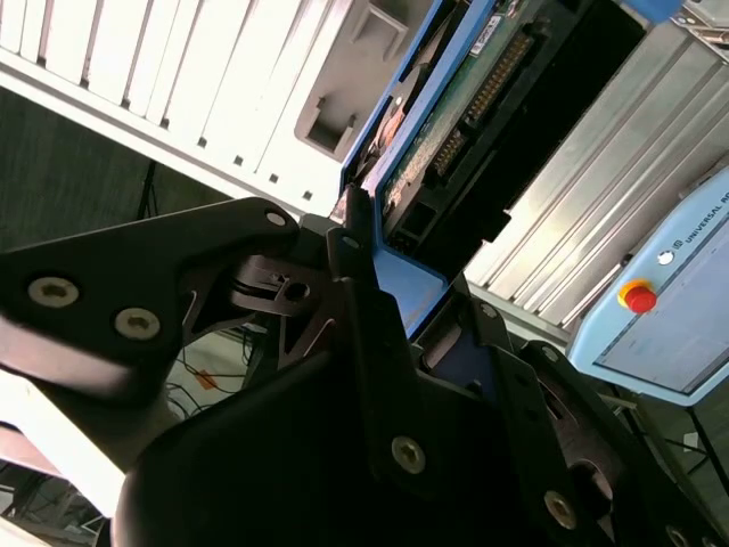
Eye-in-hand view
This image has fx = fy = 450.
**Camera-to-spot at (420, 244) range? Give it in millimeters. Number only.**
136

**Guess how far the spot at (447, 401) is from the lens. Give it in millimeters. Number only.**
88

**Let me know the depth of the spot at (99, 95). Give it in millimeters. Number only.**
436

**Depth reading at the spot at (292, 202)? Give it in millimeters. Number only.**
492

